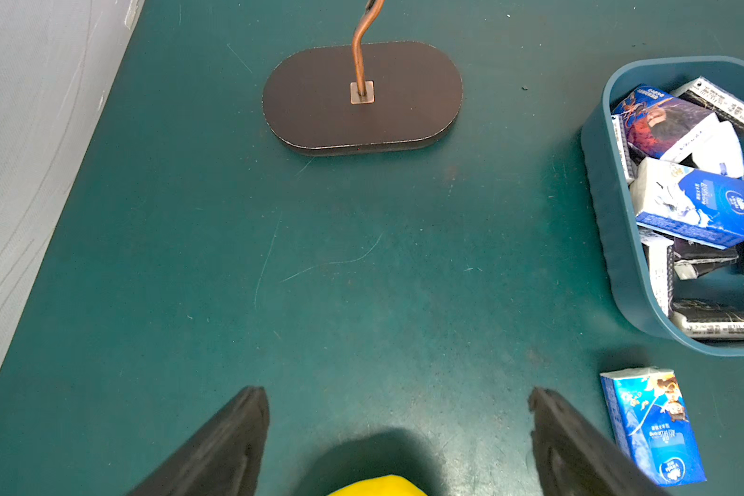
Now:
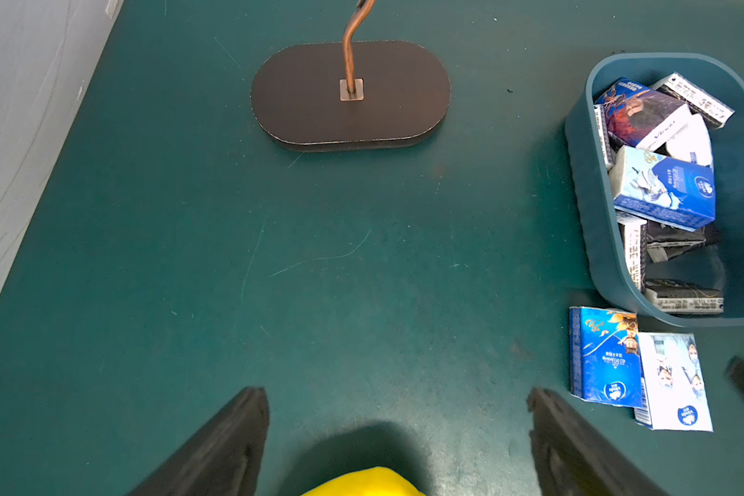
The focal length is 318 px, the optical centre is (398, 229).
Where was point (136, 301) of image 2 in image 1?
[154, 306]
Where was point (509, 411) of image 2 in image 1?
[525, 419]
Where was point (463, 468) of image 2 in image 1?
[479, 478]
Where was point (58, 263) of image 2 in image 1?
[81, 269]
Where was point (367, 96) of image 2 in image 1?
[377, 98]
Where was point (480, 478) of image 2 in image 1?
[496, 489]
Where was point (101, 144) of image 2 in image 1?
[120, 152]
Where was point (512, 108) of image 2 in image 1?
[527, 107]
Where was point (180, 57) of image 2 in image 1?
[194, 65]
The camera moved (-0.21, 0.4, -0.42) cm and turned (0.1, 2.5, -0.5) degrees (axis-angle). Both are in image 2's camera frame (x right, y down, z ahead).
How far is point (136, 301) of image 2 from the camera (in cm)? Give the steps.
In image 1: (154, 306)
Lens distortion: small
With the camera's turn undone = (154, 306) rotated by (-0.1, -2.5, 0.5) degrees = (130, 307)
Disparity in x = 130 − 136 = -6 px, too small to triangulate
Depth ≈ 30.0 cm
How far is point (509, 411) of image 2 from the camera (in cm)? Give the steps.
In image 1: (525, 419)
Lens distortion: small, but non-square pixels can throw off triangulation
Depth ≈ 28.6 cm
